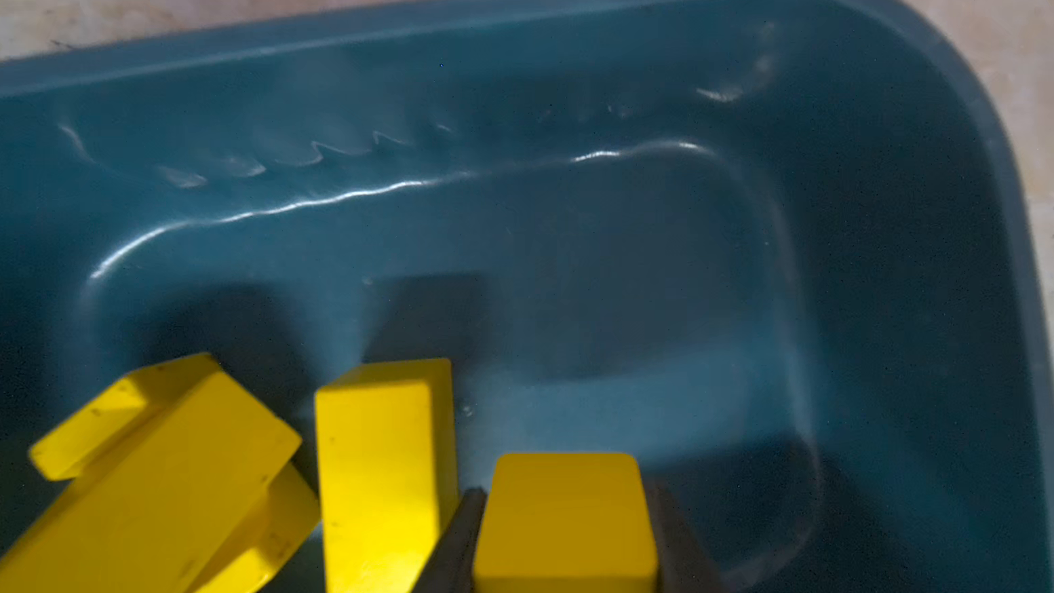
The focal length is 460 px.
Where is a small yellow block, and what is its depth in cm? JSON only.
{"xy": [568, 547], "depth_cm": 7.1}
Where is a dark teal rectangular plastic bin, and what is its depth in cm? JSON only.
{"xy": [667, 194], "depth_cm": 14.5}
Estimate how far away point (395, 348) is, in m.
0.139
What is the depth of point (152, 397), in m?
0.109
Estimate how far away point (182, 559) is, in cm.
10.0
